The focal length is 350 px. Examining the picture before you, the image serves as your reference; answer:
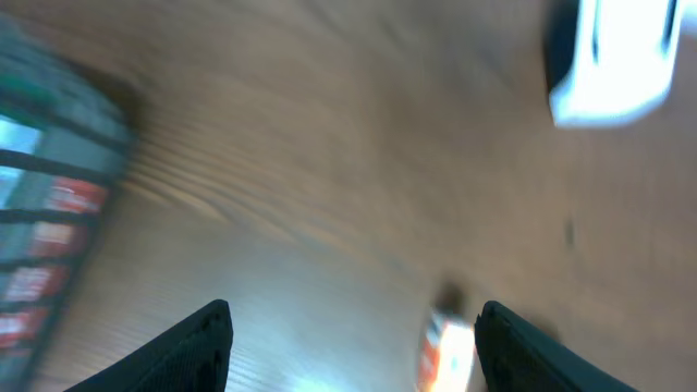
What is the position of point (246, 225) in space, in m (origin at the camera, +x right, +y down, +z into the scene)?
(-0.103, 0.029, 0.346)

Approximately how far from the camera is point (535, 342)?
0.229 ft

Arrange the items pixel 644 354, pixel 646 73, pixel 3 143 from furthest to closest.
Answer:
pixel 644 354
pixel 646 73
pixel 3 143

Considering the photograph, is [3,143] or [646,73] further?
[646,73]

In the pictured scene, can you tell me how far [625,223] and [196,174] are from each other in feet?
1.42

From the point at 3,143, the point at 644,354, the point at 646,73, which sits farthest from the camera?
the point at 644,354

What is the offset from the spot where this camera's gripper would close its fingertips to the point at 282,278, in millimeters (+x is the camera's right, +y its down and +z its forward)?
(-66, 45, 247)

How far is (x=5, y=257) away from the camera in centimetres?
25.9

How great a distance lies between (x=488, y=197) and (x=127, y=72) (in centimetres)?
38.9

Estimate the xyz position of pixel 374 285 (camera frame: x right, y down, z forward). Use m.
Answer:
(0.022, 0.086, 0.342)

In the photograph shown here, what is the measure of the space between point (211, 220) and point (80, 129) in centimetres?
13.5

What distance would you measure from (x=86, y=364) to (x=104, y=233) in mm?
123

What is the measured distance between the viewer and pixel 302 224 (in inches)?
13.67

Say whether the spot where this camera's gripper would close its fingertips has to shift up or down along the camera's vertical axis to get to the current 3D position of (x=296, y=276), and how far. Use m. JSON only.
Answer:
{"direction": "down", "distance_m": 0.043}

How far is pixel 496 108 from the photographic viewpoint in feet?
1.19

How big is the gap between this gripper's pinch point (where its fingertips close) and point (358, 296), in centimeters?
25.4

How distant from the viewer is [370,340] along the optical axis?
337 millimetres

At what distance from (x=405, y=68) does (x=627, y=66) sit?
0.19 metres

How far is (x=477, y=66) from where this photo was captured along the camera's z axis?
36.6 centimetres

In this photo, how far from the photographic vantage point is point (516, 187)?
1.160ft

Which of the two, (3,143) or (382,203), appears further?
(382,203)

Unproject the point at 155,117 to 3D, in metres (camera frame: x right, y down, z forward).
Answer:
(-0.199, -0.081, 0.356)

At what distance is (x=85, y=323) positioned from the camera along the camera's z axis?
33.4 centimetres

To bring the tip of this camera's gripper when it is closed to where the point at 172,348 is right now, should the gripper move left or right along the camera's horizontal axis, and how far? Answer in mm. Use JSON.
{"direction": "left", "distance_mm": 35}

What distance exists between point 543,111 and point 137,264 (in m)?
0.43

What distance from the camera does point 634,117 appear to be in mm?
363
